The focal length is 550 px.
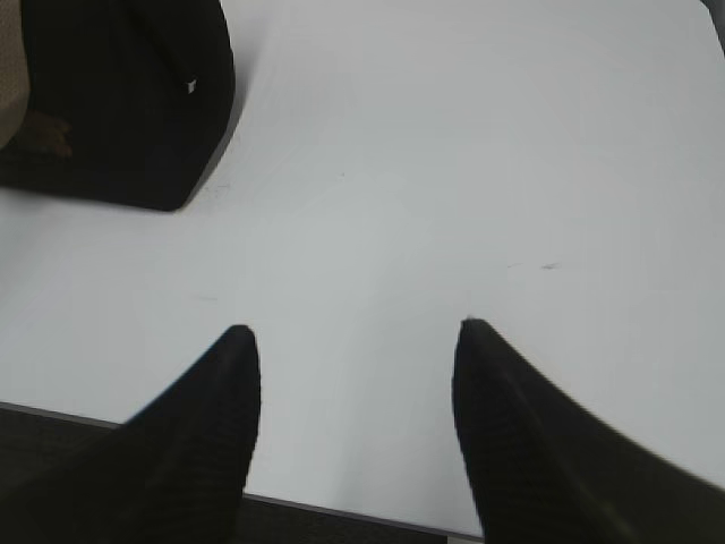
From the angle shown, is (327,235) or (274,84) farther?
(274,84)

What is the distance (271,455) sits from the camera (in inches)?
12.21

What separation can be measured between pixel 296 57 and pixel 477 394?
1.463 ft

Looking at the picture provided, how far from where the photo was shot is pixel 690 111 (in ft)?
1.516

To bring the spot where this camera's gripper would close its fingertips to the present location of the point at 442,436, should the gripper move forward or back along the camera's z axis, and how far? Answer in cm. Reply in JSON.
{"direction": "forward", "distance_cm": 19.6}

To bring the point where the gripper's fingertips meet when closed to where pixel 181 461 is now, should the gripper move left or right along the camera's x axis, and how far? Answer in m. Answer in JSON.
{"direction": "left", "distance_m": 0.022}

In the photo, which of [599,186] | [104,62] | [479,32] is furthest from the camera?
[479,32]

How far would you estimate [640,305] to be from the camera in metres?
0.365

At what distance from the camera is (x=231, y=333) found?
111 mm

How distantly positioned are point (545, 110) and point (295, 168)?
21.2 centimetres

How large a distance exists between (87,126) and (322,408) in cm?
23.4

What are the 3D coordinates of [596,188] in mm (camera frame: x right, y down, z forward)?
(173, -47, 417)

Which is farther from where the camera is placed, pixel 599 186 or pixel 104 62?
pixel 599 186

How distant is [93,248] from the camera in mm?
384

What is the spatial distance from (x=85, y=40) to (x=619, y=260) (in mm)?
367

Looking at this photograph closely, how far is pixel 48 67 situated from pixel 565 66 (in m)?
0.401

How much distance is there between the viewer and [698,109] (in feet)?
1.521

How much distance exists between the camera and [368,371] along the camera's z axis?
338mm

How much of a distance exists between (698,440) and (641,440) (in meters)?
0.033

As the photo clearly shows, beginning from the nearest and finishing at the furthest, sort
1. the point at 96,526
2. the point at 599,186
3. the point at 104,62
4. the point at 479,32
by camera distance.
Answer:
the point at 96,526 < the point at 104,62 < the point at 599,186 < the point at 479,32

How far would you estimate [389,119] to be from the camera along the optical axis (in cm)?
45.5

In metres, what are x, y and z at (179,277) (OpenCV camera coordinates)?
(-0.124, 0.017, 0.373)

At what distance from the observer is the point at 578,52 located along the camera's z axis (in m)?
0.501

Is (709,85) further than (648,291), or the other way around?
(709,85)

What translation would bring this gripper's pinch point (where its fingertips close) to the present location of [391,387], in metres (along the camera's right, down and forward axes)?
(0.017, 0.056, 0.211)

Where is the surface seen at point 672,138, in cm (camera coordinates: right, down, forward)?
(24.4, -8.9, 44.5)

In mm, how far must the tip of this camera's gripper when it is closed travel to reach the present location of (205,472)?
46
